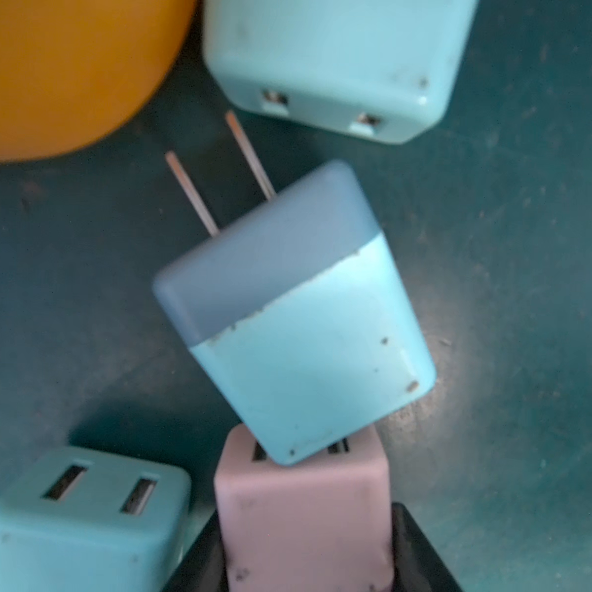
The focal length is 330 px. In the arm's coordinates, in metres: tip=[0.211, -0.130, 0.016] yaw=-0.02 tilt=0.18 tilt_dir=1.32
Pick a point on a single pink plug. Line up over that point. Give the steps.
Single pink plug: at (299, 511)
Spot straight below the gripper: (312, 504)
Error right in the picture: about -0.003 m
Error up in the picture: about 0.020 m, ignoring height (the point only appears below the landing spot because of the viewpoint)
Picture right, in the arm's axes = (cos(yaw), sin(yaw)) = (cos(-0.02), sin(-0.02)) = (1.000, -0.020)
Picture up, in the arm's axes = (-sin(yaw), cos(yaw)) = (0.020, 1.000)
Move = error right * picture right + error up * picture up = -0.003 * (1.000, -0.020) + 0.020 * (0.020, 1.000) = (-0.003, 0.020) m
Target = tip + move = (0.211, -0.130) + (-0.003, 0.020) = (0.208, -0.110) m
Length of the move = sqrt((-0.003)^2 + 0.020^2) = 0.02022 m
Lined up already (within 0.02 m)? 0.02022 >= 0.02, so no
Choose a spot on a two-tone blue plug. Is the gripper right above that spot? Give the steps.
Two-tone blue plug: at (304, 333)
Spot straight below the gripper: (312, 504)
Error right in the picture: about -0.002 m
Error up in the picture: about 0.056 m
Picture right, in the arm's axes = (cos(yaw), sin(yaw)) = (cos(-0.02), sin(-0.02)) = (1.000, -0.020)
Picture up, in the arm's axes = (-sin(yaw), cos(yaw)) = (0.020, 1.000)
Move = error right * picture right + error up * picture up = -0.002 * (1.000, -0.020) + 0.056 * (0.020, 1.000) = (-0.001, 0.056) m
Target = tip + move = (0.211, -0.130) + (-0.001, 0.056) = (0.210, -0.074) m
Length of the move = sqrt((-0.001)^2 + 0.056^2) = 0.056 m
Lined up (within 0.02 m)? 0.056 >= 0.02, so no
